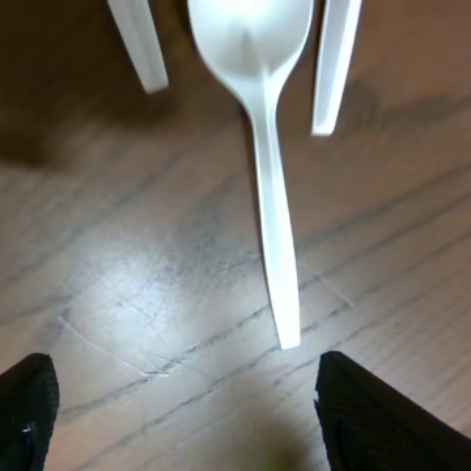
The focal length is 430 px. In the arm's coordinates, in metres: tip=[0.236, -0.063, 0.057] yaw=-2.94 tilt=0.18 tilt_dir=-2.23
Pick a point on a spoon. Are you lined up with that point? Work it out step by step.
Spoon: pixel (249, 32)
Going straight down, the gripper lands at: (155, 269)
Gap right in the picture ≈ 0.030 m
Gap up in the picture ≈ 0.082 m
Picture right, in the arm's axes = (cos(yaw), sin(yaw)) = (cos(-2.94), sin(-2.94)) = (-0.980, -0.200)
Picture up, in the arm's axes = (-sin(yaw), cos(yaw)) = (0.200, -0.980)
Move = gap right × picture right + gap up × picture up = 0.030 × (-0.980, -0.200) + 0.082 × (0.200, -0.980) = (-0.013, -0.086) m
Goal = tip + move = (0.236, -0.063) + (-0.013, -0.086) = (0.223, -0.149) m
Distance to move = √((-0.013)² + (-0.086)²) = 0.087 m
Lined up (within 0.02 m)? 0.087 ≥ 0.02, so no
